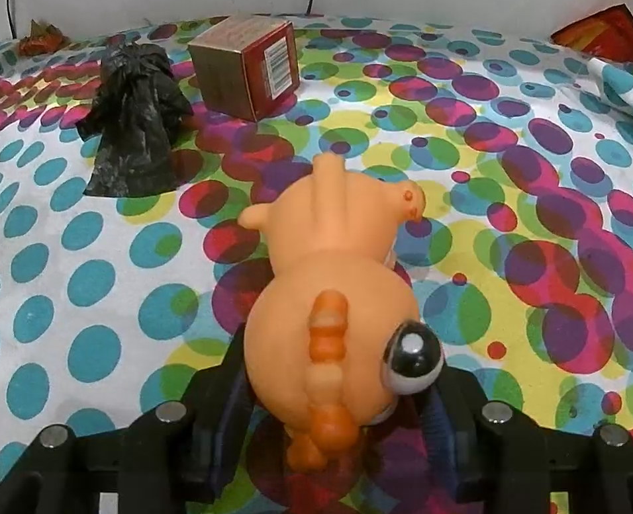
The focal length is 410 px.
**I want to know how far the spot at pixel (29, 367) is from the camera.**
13.3 cm

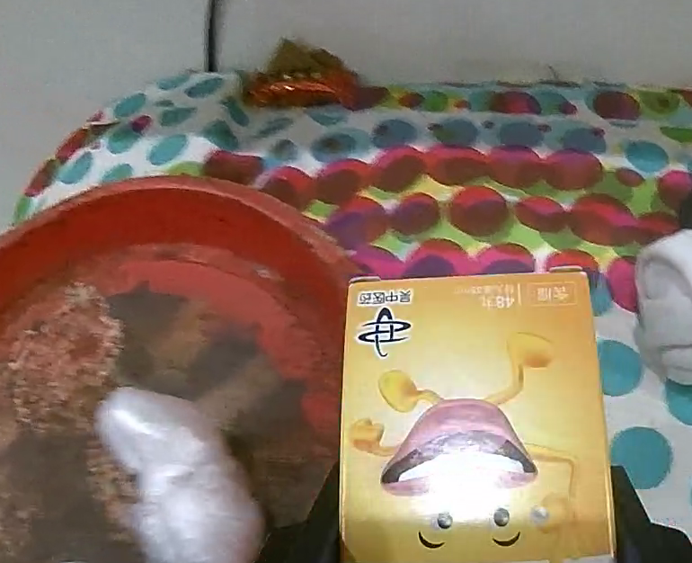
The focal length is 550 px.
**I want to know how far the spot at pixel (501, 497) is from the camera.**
8.9 cm

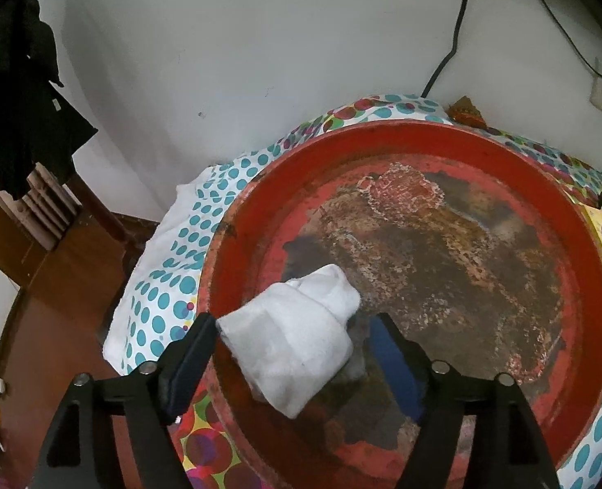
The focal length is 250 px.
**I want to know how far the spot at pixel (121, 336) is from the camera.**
32.6 cm

